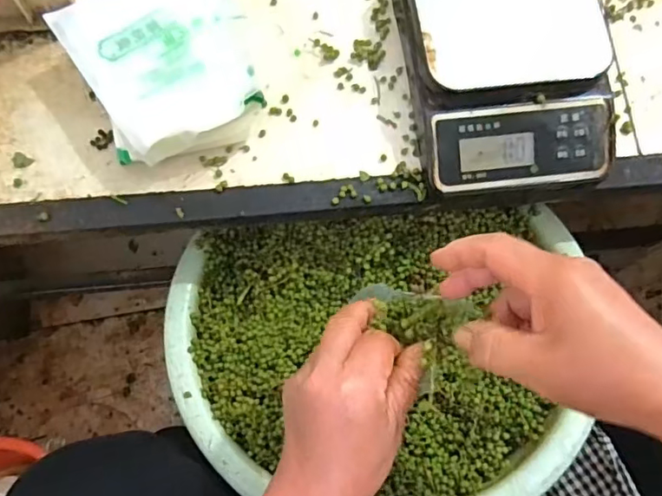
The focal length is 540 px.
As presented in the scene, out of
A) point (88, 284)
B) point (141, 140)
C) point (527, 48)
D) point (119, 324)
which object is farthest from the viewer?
point (119, 324)

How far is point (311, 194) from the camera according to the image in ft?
1.470

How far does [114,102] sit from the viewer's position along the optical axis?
0.417 meters

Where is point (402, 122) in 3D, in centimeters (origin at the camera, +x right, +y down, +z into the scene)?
(5.9, -10.2, 47.2)

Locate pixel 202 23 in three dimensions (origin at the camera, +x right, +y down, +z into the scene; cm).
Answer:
(-10.2, -17.3, 44.6)

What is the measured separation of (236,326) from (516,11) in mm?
349

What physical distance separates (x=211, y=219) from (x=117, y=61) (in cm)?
13.8

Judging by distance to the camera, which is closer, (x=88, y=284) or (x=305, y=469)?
(x=305, y=469)

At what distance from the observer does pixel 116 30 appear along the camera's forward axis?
17.36 inches

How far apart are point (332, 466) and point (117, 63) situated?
0.340 metres

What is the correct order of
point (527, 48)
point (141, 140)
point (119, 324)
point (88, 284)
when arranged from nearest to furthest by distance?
point (141, 140), point (527, 48), point (88, 284), point (119, 324)

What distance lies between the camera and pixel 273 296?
0.489m

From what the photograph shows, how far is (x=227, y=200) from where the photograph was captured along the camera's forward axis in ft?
1.450

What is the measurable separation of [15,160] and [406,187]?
319 millimetres

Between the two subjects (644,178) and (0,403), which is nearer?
(644,178)

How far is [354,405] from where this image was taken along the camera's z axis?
0.285 metres

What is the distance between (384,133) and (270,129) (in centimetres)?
9.6

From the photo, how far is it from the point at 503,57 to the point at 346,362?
28.7 centimetres

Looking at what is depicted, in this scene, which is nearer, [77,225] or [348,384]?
[348,384]

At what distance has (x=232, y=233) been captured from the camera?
51.8cm

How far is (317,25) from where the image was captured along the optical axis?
504 mm

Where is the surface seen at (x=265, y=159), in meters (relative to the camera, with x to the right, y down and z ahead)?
(-0.055, -0.070, 0.457)

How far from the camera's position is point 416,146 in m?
0.465
